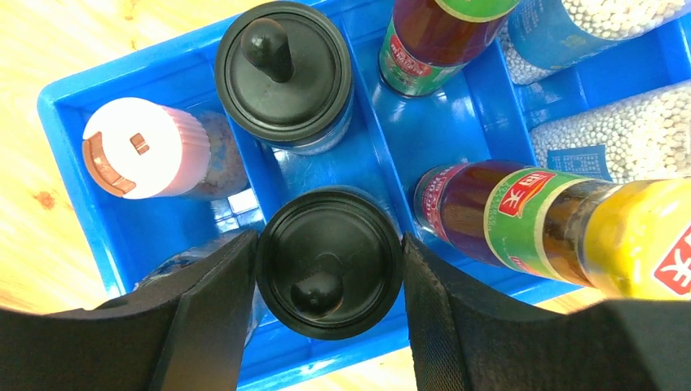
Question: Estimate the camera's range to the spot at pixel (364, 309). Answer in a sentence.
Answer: The scene depth at the spot at pixel (364, 309) is 5.5 in.

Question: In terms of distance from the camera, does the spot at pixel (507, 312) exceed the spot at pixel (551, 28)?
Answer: No

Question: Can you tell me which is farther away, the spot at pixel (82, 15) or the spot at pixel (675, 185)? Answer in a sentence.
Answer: Between the spot at pixel (675, 185) and the spot at pixel (82, 15), the one that lies farther from the camera is the spot at pixel (82, 15).

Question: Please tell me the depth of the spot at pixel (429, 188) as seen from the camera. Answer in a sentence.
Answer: From where the picture was taken, the spot at pixel (429, 188) is about 8.4 in away.

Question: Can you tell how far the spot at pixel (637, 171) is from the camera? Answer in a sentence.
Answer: The spot at pixel (637, 171) lies at roughly 6.3 in from the camera.

